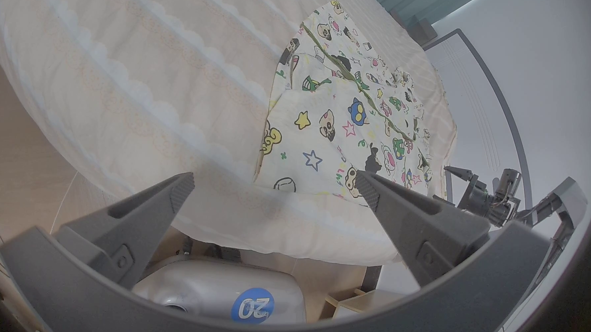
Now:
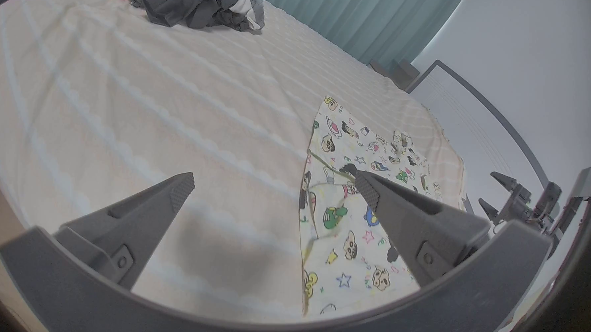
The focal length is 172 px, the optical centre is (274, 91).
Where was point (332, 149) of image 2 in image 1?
[328, 38]
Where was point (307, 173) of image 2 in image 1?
[296, 40]
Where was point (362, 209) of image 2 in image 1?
[348, 99]
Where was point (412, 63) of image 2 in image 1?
[432, 25]
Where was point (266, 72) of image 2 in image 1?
out of view
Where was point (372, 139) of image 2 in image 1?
[373, 56]
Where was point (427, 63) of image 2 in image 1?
[447, 29]
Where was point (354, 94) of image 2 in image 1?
[364, 18]
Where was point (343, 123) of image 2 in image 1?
[346, 28]
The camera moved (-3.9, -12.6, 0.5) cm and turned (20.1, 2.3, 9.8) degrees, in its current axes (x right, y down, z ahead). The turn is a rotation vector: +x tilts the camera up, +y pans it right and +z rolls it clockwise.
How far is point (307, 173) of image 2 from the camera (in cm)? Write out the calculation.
In image 1: (296, 40)
Lens distortion: too large to triangulate
Estimated depth ≈ 26.5 cm
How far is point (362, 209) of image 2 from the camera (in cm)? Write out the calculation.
In image 1: (348, 99)
Lens distortion: too large to triangulate
Estimated depth ≈ 24.5 cm
